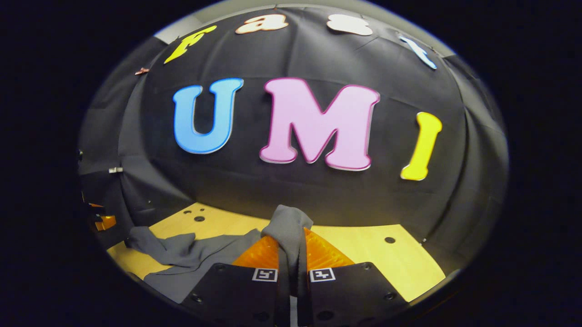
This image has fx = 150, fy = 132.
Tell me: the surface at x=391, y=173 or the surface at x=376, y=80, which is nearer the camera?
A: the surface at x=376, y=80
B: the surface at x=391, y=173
A
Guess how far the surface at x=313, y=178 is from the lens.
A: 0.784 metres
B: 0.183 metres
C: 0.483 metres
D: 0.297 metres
C
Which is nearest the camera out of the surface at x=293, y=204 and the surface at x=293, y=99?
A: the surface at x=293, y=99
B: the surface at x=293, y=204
A
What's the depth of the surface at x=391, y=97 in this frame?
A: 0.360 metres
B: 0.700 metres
A
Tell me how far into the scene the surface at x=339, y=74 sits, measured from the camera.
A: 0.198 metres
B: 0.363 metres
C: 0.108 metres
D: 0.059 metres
B
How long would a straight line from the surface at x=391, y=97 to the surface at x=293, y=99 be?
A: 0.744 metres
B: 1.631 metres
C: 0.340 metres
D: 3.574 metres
C
